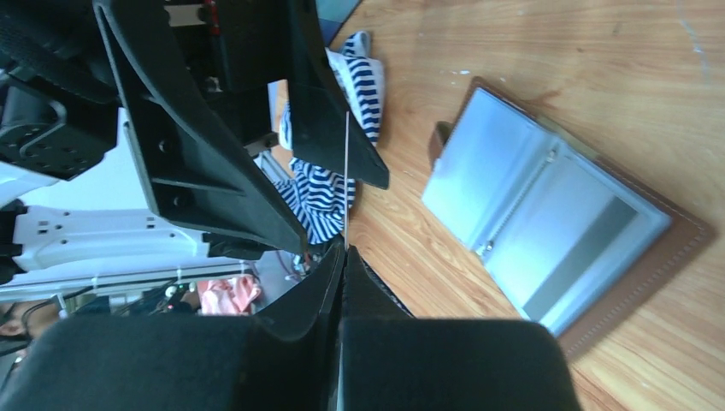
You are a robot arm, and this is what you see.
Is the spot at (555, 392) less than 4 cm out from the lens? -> Yep.
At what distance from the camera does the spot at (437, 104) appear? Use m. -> 0.302 m.
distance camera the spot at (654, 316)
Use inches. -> 6.7 in.
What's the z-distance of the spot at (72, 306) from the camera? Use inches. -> 27.8 in.
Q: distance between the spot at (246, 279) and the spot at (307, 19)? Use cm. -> 81.0 cm.
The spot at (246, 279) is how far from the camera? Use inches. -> 36.2 in.
